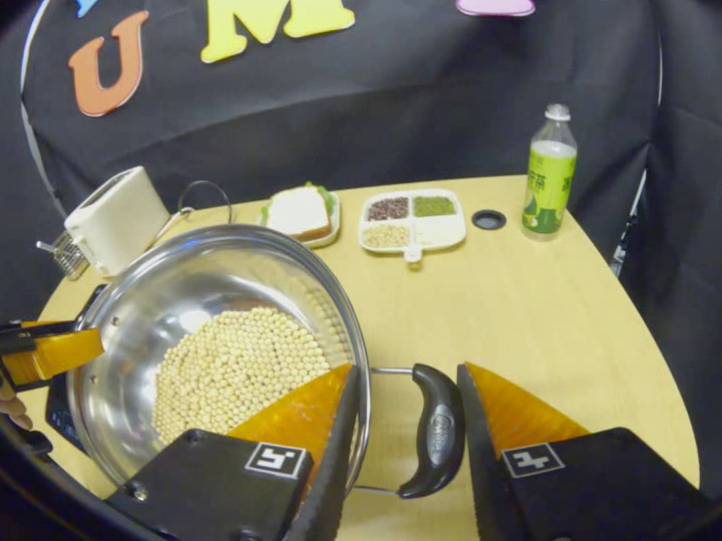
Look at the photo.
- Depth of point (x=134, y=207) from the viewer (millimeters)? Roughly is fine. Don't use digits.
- Five hundred forty-six millimetres.
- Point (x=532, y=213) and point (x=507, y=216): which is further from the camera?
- Point (x=507, y=216).
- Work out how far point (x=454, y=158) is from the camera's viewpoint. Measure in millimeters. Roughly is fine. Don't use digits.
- Six hundred seventy-nine millimetres.
